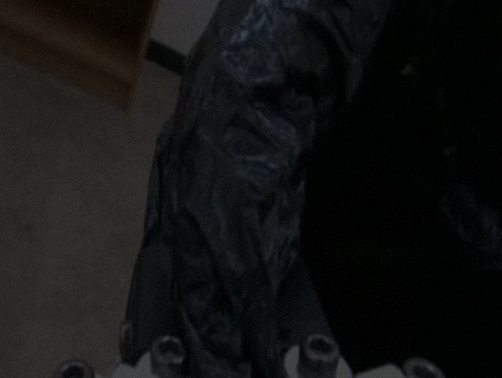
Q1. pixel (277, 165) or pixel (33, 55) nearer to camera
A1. pixel (277, 165)

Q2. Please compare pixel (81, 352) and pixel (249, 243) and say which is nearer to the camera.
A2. pixel (249, 243)

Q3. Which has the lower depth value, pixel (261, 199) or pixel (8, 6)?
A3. pixel (261, 199)

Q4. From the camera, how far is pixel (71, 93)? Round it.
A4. 1.05 meters

